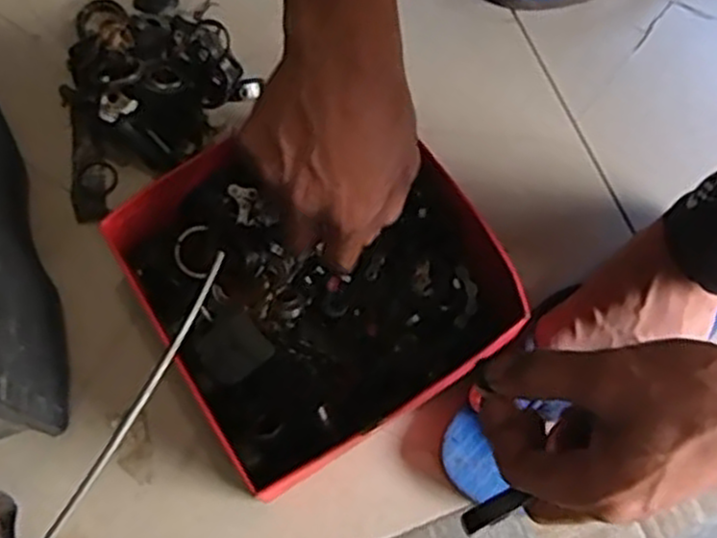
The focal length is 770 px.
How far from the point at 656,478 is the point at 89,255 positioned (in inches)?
16.21

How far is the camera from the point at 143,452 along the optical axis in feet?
1.698

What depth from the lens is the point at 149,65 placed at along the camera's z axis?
57.3 centimetres

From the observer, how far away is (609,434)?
32.5 cm

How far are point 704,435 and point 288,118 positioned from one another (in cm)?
24.5

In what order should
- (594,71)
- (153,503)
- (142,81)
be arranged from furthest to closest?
1. (594,71)
2. (142,81)
3. (153,503)

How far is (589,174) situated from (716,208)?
0.636 feet

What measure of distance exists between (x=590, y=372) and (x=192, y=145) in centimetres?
35.8

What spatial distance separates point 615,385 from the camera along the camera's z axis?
0.325 meters

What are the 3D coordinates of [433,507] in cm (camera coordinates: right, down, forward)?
(5.1, 16.0, 51.5)

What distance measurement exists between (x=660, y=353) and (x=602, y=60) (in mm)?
375

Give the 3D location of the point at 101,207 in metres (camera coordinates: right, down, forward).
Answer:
(-0.193, -0.046, 0.575)

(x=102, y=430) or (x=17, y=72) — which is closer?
(x=102, y=430)

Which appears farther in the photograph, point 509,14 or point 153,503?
point 509,14

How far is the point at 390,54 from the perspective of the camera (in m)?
0.394

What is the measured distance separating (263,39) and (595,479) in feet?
1.451

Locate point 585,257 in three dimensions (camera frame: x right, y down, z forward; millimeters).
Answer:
(170, -8, 574)

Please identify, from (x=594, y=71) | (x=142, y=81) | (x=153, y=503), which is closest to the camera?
(x=153, y=503)

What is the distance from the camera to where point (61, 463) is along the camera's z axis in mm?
516

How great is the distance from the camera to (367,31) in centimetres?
37.9

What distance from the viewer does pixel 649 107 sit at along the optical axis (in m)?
0.616

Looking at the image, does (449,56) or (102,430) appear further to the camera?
(449,56)

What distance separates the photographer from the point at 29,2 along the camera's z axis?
24.71 inches
